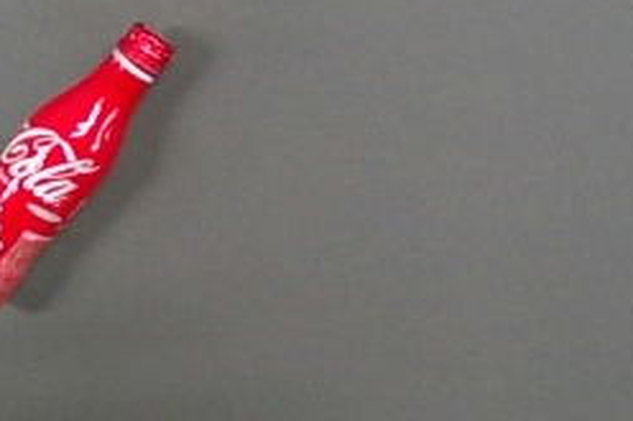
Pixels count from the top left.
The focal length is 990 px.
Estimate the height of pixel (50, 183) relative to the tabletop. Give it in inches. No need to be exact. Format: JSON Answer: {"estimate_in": 2}
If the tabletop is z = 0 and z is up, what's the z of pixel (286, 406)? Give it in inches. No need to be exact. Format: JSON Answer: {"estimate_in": 0}
